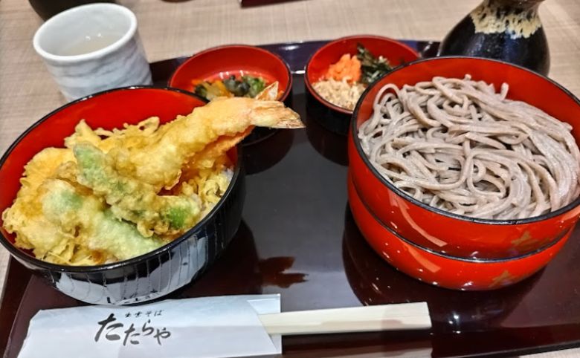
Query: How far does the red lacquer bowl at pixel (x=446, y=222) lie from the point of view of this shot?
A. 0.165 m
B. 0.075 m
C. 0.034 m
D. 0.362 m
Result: D
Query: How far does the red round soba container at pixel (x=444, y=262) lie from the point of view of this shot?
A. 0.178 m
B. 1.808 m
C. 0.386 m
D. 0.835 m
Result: C
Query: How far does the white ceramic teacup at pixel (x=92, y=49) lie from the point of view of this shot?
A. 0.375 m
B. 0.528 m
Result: B
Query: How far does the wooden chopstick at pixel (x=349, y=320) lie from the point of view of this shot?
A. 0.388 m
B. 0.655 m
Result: A
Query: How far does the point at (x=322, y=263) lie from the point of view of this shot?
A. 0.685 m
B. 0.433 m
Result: B
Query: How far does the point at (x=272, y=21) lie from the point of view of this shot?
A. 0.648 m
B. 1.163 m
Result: A
